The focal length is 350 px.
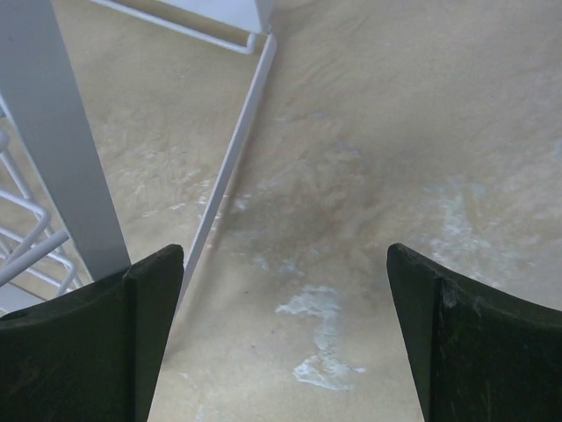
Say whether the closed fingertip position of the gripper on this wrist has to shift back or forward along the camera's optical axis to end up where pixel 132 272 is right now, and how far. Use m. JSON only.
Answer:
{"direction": "back", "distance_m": 0.035}

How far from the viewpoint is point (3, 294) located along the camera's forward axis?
0.209 m

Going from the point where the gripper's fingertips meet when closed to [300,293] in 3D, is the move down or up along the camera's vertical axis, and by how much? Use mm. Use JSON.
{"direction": "down", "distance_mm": 24}

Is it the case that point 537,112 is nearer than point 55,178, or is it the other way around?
point 55,178

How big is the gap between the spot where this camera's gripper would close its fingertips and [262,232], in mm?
32

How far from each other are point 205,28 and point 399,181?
12.2 cm

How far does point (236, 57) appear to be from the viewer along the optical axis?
0.557 ft

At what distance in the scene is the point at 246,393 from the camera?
7.57 inches

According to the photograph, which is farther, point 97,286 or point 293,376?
point 293,376

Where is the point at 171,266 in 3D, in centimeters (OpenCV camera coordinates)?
(-4.6, 2.1, 13.9)

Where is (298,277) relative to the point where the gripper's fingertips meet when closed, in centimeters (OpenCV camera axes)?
(0.7, 1.6, 2.9)

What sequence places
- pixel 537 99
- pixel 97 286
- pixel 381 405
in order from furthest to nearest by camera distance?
pixel 381 405 > pixel 537 99 > pixel 97 286

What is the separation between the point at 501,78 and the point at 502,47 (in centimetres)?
1.4

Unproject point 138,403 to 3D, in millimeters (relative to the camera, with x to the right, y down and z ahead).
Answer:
(-47, 60, 109)

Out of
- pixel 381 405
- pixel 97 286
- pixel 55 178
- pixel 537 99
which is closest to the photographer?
pixel 55 178

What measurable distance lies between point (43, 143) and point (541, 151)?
0.186 meters

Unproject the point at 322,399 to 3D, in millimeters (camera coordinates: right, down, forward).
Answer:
(19, 99, 185)

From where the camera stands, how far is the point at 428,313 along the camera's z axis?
10.3cm

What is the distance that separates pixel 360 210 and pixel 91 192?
0.118 m

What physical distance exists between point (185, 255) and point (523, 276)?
16.9 cm

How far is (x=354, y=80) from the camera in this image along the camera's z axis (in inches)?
6.41

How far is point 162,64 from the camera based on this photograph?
0.177 metres

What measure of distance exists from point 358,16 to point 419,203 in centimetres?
9.2

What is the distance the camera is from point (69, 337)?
7.8cm

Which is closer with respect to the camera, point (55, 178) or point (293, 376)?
point (55, 178)

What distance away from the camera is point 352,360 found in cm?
18.0

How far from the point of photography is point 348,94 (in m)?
0.164
